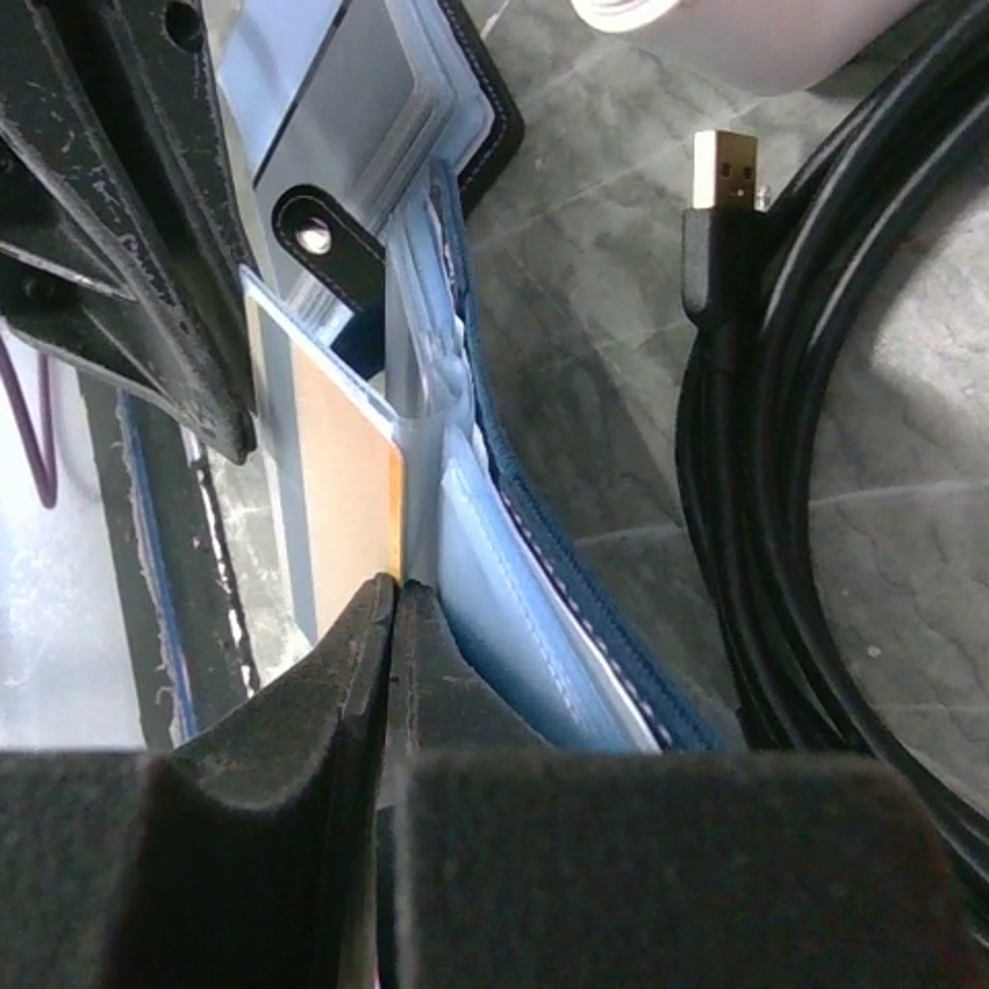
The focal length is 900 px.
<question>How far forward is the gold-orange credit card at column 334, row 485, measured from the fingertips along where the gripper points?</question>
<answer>1.9 cm.</answer>
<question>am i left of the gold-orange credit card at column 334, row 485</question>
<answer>No.</answer>
